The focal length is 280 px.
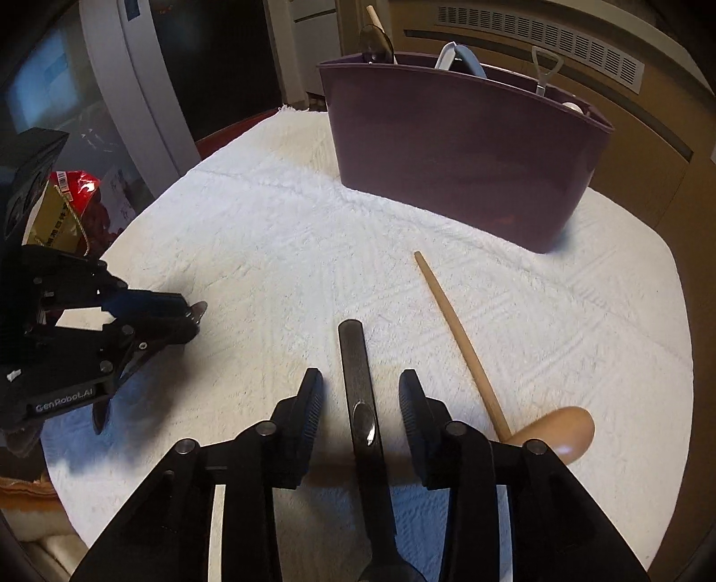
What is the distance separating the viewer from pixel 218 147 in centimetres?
152.1

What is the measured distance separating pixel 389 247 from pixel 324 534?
0.540ft

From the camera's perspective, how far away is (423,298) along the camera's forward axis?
15.1 centimetres

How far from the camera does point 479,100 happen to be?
0.344 ft

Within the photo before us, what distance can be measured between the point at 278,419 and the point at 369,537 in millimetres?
66

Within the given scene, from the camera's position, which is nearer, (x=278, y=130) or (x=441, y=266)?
(x=441, y=266)

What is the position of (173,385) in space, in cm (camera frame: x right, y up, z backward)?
(-11.1, -4.9, -13.3)

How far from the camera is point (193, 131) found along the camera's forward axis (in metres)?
1.586

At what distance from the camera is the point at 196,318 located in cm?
15.6

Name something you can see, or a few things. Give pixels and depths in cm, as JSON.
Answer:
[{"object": "wooden spoon", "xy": [466, 354], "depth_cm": 13.1}, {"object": "dark flat-handled utensil", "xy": [358, 381], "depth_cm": 12.4}]

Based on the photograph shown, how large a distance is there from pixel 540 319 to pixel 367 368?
0.345 ft

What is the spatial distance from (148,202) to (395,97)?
95.8 cm

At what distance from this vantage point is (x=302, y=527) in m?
0.092

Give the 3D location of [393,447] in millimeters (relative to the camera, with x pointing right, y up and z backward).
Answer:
(15, -65, -111)

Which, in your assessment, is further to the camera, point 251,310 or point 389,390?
point 251,310

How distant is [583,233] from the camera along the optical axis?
171mm

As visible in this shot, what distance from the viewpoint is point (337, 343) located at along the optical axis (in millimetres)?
141

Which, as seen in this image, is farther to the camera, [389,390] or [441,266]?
[441,266]
